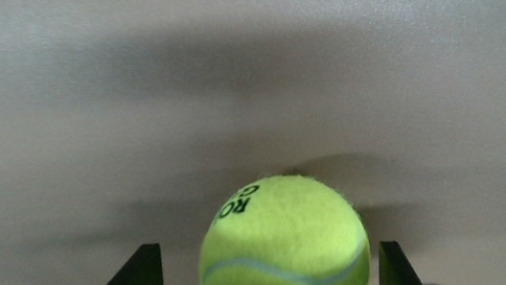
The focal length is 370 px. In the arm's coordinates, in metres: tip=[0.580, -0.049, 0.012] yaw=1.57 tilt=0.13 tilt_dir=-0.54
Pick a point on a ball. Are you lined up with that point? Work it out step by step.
Ball: pixel (286, 252)
Spot straight below the gripper: (271, 252)
Offset right in the image ≈ 0.009 m
Offset up in the image ≈ 0.022 m
Image right, in the arm's axes = (cos(yaw), sin(yaw)) = (cos(1.57), sin(1.57)) = (0.001, 1.000)
Image up, in the arm's axes = (-sin(yaw), cos(yaw)) = (-1.000, 0.001)
Move = offset right × image right + offset up × image up = 0.009 × (0.001, 1.000) + 0.022 × (-1.000, 0.001) = (-0.022, 0.009) m
New position = tip + move = (0.580, -0.049) + (-0.022, 0.009) = (0.558, -0.040) m
Length of the move = √((-0.022)² + 0.009²) = 0.024 m
Lined up (within 0.02 m)? 0.024 ≥ 0.02, so no
